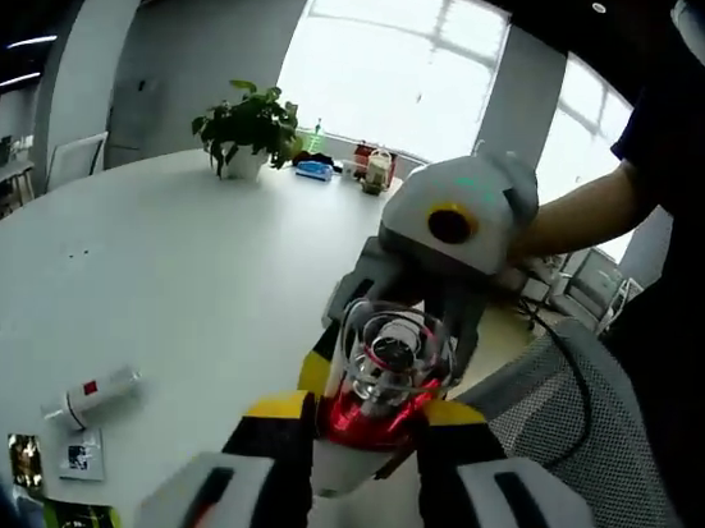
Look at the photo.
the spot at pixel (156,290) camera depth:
0.29 meters
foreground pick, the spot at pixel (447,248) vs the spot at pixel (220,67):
The spot at pixel (447,248)
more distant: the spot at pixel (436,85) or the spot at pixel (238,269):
The spot at pixel (436,85)
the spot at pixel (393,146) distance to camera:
2.16 meters
